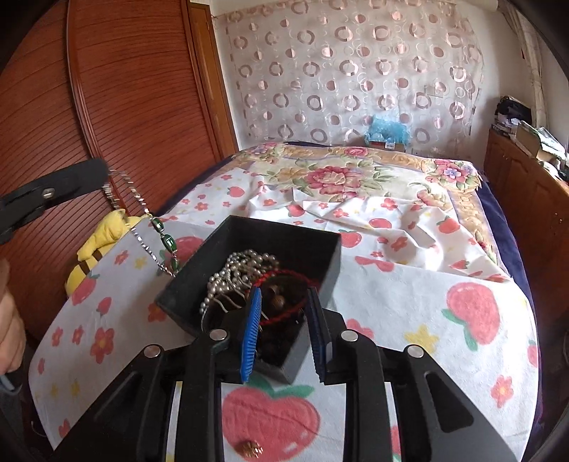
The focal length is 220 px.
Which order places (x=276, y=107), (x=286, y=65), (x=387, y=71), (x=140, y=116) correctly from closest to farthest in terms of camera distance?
(x=140, y=116), (x=387, y=71), (x=286, y=65), (x=276, y=107)

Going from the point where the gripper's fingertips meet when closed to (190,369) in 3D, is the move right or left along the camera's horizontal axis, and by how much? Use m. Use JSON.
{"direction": "left", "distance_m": 0.030}

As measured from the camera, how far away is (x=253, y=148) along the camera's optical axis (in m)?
1.338

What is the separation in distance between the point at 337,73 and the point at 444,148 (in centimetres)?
109.0

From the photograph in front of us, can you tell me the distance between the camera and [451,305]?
16.7 centimetres

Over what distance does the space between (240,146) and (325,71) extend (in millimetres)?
1210

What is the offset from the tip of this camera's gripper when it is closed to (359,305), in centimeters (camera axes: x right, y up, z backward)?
(7.2, -2.7, -6.5)

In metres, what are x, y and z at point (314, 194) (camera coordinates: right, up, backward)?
(0.125, 0.183, -0.873)

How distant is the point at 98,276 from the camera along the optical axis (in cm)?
28.6

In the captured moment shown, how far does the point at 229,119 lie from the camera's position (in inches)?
77.56

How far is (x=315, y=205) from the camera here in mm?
797

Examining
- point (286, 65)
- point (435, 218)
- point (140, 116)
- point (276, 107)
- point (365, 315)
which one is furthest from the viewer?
point (276, 107)

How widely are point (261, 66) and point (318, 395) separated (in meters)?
2.210

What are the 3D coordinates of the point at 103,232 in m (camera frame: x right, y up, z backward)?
(-0.526, 0.021, -0.483)

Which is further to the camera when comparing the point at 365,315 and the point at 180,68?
the point at 180,68

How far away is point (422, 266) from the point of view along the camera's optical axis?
43.0 centimetres

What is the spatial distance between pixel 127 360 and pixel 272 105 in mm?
2135

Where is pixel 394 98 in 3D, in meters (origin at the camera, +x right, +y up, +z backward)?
(0.913, 1.156, -1.355)

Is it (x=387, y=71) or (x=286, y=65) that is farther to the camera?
(x=286, y=65)

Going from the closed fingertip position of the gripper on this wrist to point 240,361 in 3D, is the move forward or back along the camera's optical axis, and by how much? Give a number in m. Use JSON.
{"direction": "back", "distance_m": 0.064}

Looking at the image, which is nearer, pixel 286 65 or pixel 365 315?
pixel 365 315

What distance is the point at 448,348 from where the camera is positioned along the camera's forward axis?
137mm

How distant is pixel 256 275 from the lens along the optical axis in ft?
0.716

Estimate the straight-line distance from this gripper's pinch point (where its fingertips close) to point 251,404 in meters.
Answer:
0.101

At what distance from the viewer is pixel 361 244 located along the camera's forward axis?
60.1cm

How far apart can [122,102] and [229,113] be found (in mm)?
1543

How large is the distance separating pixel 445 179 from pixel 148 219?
1.198 meters
